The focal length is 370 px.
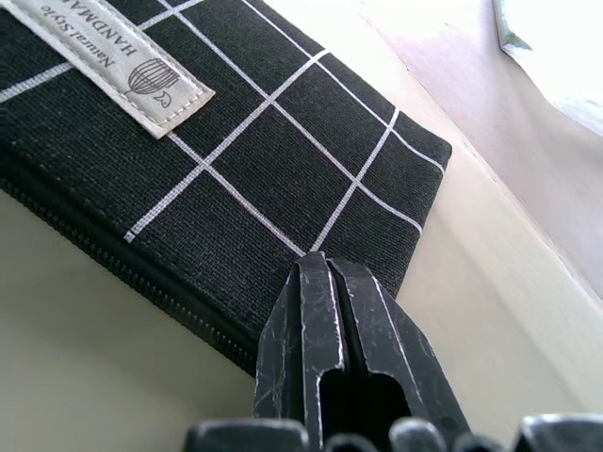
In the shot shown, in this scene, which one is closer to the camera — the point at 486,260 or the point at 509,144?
the point at 486,260

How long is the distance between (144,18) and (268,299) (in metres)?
0.087

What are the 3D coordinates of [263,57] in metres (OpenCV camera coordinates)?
(-0.011, -0.055, 0.121)

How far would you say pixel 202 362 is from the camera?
3.23 inches

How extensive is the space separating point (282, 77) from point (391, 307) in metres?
0.085

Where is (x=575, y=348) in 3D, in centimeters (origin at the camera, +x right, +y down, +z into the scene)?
(9.8, 4.3, 12.9)

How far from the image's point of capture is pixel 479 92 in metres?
0.199

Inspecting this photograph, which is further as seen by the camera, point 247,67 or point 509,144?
point 509,144

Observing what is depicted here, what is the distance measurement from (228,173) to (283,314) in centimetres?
4.4

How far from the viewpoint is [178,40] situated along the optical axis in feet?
0.355

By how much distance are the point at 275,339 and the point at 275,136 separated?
0.065 m

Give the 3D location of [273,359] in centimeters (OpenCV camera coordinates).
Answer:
(-0.4, 2.3, 6.3)

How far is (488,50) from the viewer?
226 mm

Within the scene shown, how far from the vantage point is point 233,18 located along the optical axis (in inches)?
4.80

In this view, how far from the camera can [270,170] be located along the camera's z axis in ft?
0.349

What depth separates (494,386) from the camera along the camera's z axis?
0.110 m

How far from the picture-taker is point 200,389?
80 millimetres

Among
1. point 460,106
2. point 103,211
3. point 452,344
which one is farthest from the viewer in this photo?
point 460,106

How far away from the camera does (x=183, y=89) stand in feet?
0.337

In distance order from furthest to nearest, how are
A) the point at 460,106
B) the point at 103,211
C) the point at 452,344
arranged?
1. the point at 460,106
2. the point at 452,344
3. the point at 103,211

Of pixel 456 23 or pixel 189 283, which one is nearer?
pixel 189 283

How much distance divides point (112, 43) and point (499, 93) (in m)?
0.198
